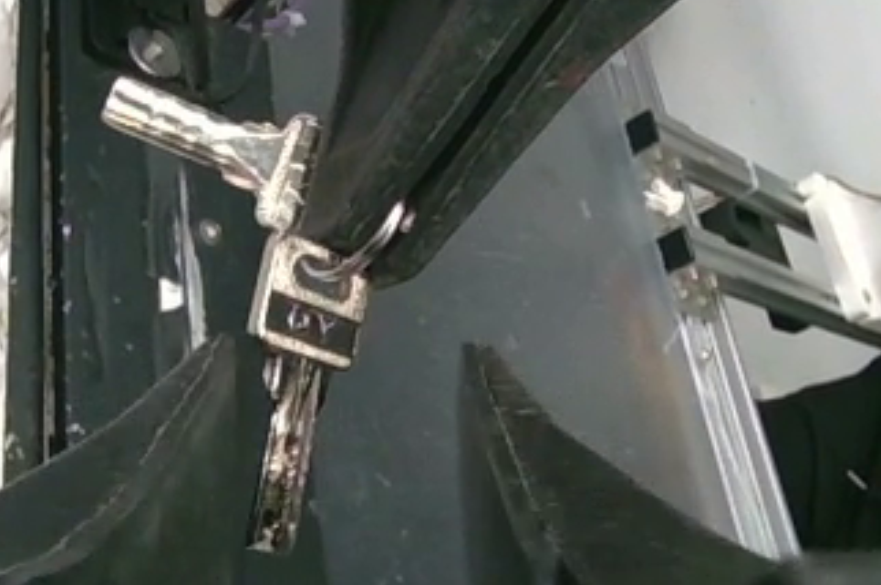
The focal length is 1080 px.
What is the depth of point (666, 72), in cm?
263.8
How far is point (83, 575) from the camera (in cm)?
7.6
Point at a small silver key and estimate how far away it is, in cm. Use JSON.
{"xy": [307, 313], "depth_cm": 14.1}
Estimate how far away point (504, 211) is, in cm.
71.4
